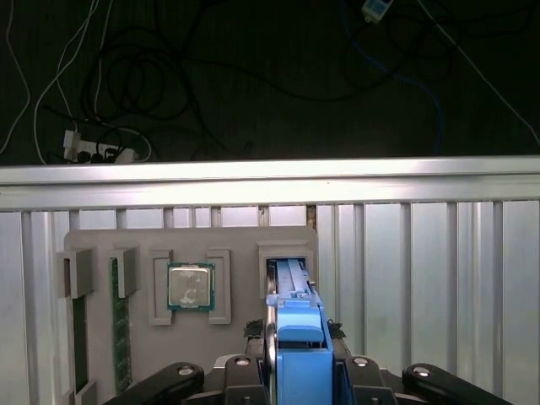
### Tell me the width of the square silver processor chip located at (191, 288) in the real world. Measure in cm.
approximately 3.7 cm

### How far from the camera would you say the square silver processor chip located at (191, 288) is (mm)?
approximately 257 mm

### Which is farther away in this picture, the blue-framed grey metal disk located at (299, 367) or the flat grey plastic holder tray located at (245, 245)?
the flat grey plastic holder tray

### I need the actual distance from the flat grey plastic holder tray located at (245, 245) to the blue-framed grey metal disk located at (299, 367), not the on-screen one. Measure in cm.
approximately 15.4 cm

